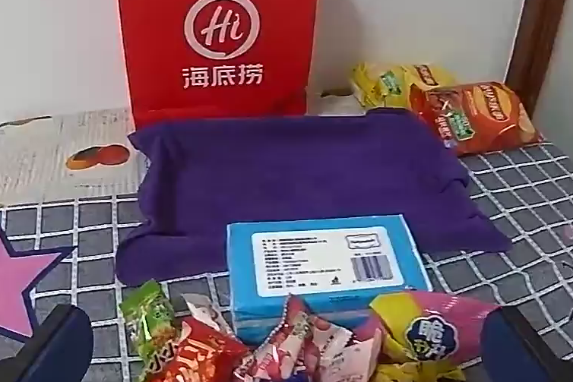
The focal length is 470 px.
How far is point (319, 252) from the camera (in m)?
0.372
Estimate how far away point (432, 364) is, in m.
0.289
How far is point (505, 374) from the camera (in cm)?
8.7
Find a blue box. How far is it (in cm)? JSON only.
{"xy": [335, 263], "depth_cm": 36.4}
